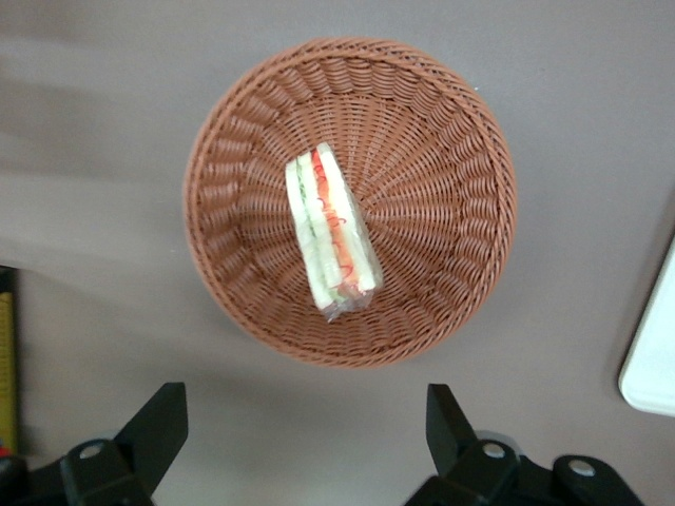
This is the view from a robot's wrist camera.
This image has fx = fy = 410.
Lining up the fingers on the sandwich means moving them 6 mm to the right and 42 mm up.
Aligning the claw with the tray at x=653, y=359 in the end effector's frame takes 352 mm to the right and 102 mm down.
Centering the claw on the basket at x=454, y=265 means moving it 125 mm to the right and 6 mm up.
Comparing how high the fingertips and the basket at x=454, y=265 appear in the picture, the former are lower.
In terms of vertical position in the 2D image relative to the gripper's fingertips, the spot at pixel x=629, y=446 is further down.
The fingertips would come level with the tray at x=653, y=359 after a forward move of 261 mm.
